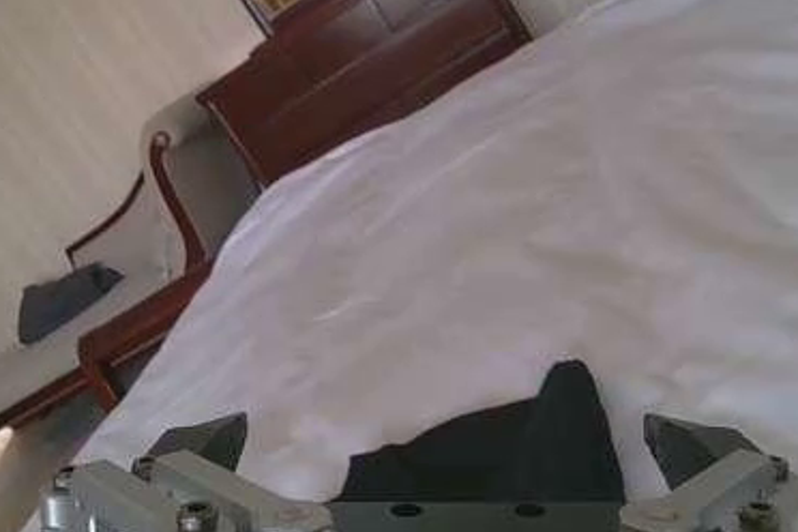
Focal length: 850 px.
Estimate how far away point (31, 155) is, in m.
3.772
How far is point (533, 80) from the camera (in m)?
1.183
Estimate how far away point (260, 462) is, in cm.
61.9
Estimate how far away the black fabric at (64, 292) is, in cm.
362.9
